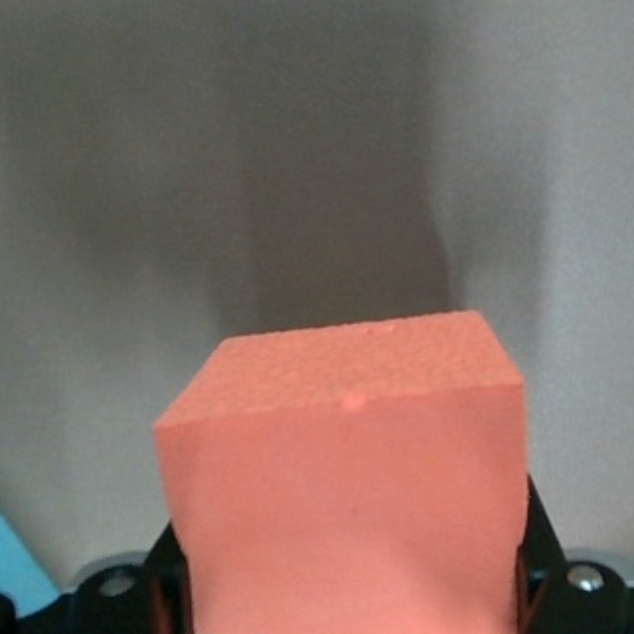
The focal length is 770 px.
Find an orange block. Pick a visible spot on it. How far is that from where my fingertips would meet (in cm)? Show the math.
Where the fingertips would meet: pixel (367, 502), depth ≈ 16.4 cm
Orange block: pixel (344, 463), depth ≈ 11.8 cm
Forward = object depth − fingertip depth = 11.8 − 16.4 = -4.6 cm
Right of the fingertips ≈ 0.0 cm
Down from the fingertips ≈ -2.3 cm
Total distance = √(forward² + right² + down²) = √((-4.6)² + 0.0² + (-2.3)²) = 5.1 cm
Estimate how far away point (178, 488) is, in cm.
11.8
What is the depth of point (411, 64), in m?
0.206
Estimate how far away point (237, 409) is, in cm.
11.9
